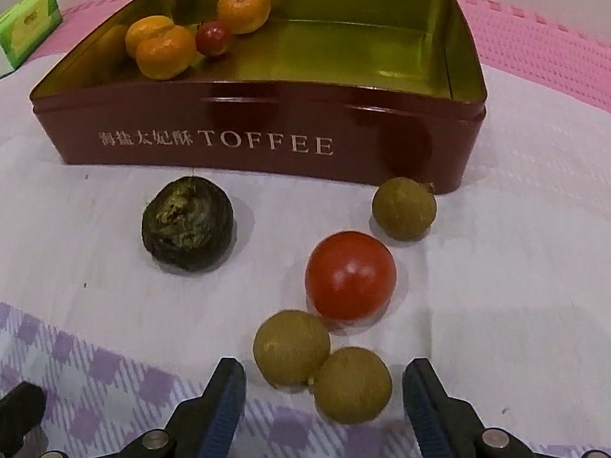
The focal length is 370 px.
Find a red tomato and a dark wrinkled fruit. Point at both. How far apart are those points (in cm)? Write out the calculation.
Red tomato: at (349, 275), depth ≈ 11.7 cm
Dark wrinkled fruit: at (188, 226), depth ≈ 13.1 cm
Difference in the image plane ≈ 6.1 cm
Depth difference = 13.1 − 11.7 = 1.4 cm
Straight-line distance = √(difference in the image plane² + depth difference²) = √(6.1² + 1.4²) = 6.3 cm
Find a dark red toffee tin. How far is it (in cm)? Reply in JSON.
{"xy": [265, 146], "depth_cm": 15.4}
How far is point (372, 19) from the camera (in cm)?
24.2
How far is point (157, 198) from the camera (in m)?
0.134
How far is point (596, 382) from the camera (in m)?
0.120
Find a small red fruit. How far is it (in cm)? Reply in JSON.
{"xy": [211, 37], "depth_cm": 20.8}
